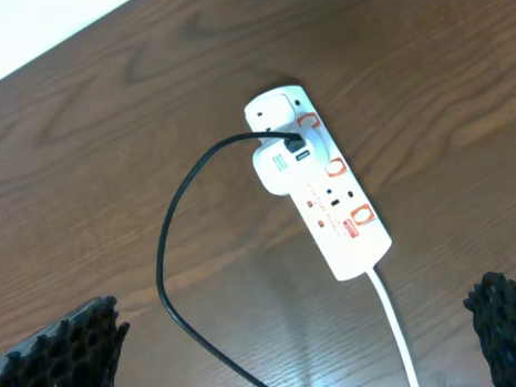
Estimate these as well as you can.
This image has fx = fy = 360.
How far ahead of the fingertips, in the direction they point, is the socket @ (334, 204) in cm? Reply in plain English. It's 24.5cm.
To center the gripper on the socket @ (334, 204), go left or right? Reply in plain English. Going by the photo, right.
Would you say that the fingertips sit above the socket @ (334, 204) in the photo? No.
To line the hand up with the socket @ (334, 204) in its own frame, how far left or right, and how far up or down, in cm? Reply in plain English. It's 5.1cm to the right and 9.4cm down.
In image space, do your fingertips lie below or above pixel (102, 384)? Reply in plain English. The fingertips appear above pixel (102, 384) in the image.
